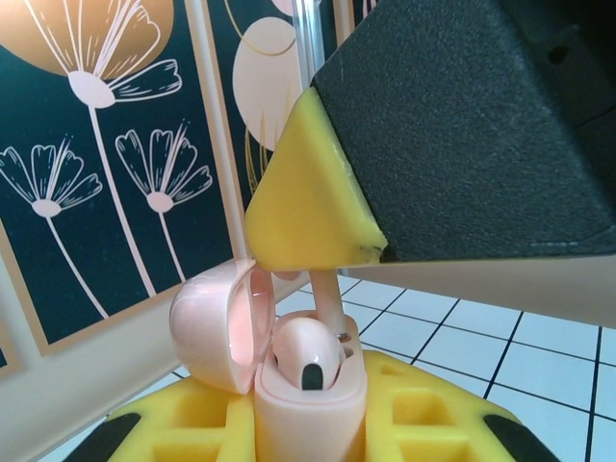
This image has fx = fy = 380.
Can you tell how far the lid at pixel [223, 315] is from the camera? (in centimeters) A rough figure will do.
About 7 cm from the camera.

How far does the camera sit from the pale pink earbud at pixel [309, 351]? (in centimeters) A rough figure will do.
6 cm or so.

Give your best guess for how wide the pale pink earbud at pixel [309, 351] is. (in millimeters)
The pale pink earbud at pixel [309, 351]: about 13 mm.

